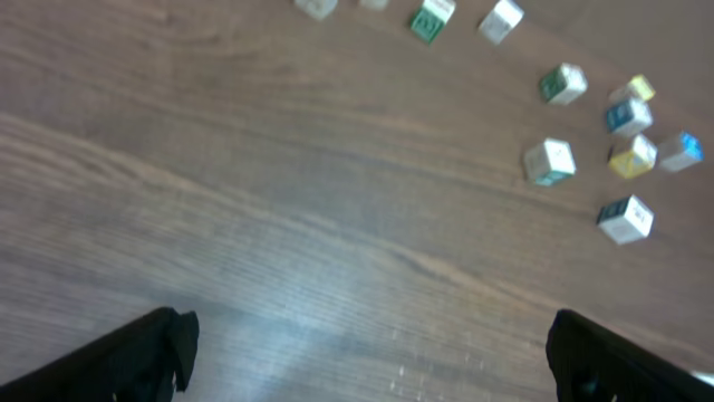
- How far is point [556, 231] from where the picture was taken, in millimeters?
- Close to 341 millimeters.
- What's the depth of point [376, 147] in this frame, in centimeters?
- 30.0 centimeters or so.
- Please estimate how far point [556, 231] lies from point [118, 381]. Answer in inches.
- They're about 14.0 inches apart.
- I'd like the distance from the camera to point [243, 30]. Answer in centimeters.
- Its depth is about 29.7 centimeters.
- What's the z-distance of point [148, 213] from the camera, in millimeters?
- About 218 millimeters.
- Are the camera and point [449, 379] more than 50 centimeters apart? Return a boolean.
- False
